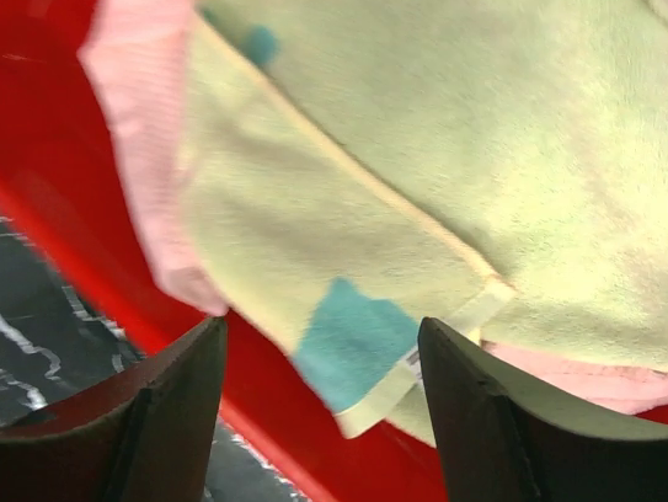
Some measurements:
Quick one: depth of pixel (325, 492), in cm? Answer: approx. 23.4 centimeters
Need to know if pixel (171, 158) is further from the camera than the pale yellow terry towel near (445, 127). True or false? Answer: true
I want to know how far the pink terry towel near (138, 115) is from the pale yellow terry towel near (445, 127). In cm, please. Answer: approx. 16.2 centimeters
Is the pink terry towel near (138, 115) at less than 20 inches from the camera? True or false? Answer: true
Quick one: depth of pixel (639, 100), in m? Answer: approx. 0.197 meters
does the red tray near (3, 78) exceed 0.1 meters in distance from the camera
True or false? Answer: true
